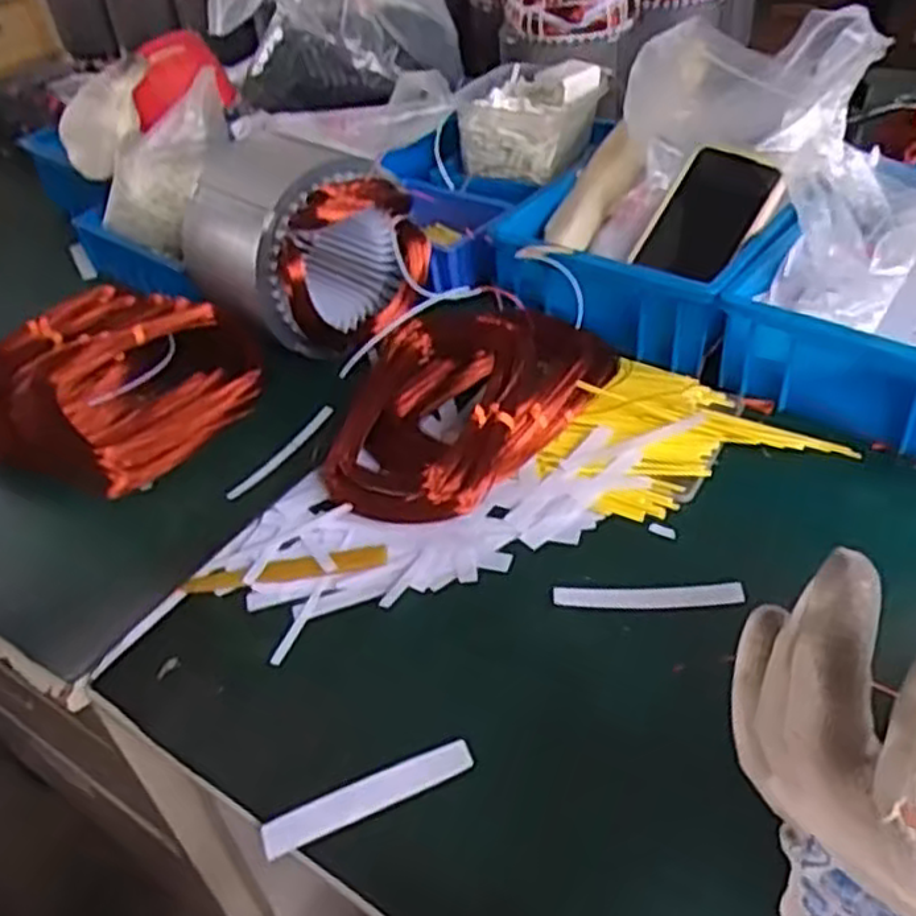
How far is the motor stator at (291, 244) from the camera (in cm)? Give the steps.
Opposite edges: (181, 247), (430, 247)
Actual span ≈ 19.7 cm
Span in the image = 430 − 181 = 249 px
Focal length ≈ 880 px
Distance = focal length × actual span ÷ span in the image = 880 × 19.7 ÷ 249 = 69.6 cm
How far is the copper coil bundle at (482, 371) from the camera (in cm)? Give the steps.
Opposite edges: (359, 515), (556, 318)
Actual span ≈ 20.0 cm
Span in the image = √((556 − 359)² + (515 − 318)²) = 279 px
Distance = focal length × actual span ÷ span in the image = 880 × 20.0 ÷ 279 = 63.1 cm
